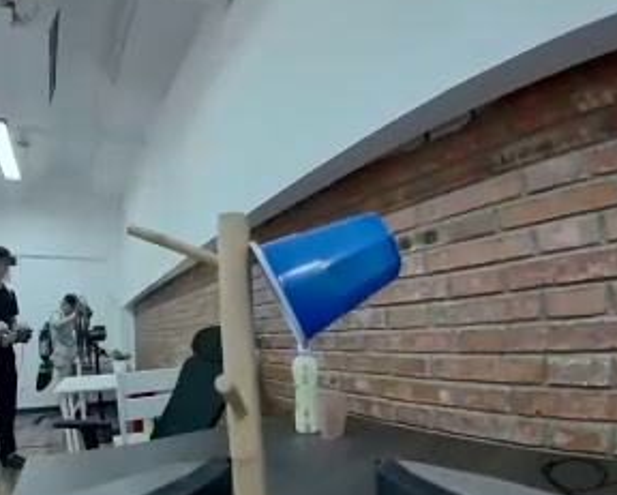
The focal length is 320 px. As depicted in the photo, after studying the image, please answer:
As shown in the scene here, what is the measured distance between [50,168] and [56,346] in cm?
233.3

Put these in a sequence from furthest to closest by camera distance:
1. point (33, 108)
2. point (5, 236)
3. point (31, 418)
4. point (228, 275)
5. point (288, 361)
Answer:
point (5, 236) → point (31, 418) → point (33, 108) → point (288, 361) → point (228, 275)

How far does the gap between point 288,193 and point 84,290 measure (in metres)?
4.370

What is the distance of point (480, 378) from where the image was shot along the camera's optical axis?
57.4 centimetres

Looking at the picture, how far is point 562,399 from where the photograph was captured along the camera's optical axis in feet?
1.456

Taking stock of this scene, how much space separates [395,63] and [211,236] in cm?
105.7

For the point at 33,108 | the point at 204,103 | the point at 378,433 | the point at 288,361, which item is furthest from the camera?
the point at 33,108

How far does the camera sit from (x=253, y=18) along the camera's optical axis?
1.331 meters

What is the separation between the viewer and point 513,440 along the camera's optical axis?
0.492 m

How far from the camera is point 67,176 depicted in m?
3.896

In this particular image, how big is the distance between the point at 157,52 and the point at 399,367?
283.1 centimetres

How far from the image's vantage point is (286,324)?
3.734 feet

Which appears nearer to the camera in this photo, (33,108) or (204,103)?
(204,103)

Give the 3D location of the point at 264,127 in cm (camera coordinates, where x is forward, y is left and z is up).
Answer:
(112.2, 15.1, 42.5)

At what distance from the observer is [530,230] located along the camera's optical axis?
546 mm

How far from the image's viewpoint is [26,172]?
138.67 inches

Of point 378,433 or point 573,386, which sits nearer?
point 573,386

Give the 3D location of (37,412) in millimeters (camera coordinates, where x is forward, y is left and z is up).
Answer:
(3145, 3658, -2075)

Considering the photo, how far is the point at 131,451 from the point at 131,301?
3328 millimetres

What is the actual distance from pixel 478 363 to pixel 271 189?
0.777m

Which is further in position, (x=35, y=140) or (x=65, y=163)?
(x=65, y=163)

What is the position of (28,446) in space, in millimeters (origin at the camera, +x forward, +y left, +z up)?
(2110, 2724, -1815)

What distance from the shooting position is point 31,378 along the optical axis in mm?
3233
